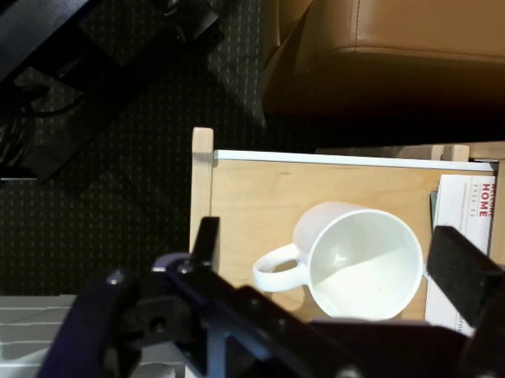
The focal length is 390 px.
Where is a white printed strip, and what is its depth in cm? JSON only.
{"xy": [222, 155], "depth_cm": 38.0}
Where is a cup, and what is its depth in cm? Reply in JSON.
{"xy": [354, 249], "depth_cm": 40.3}
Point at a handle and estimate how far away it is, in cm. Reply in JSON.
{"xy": [271, 282], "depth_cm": 33.2}
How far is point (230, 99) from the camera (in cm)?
107.2
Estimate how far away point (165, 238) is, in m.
1.08
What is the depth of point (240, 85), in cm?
107.2
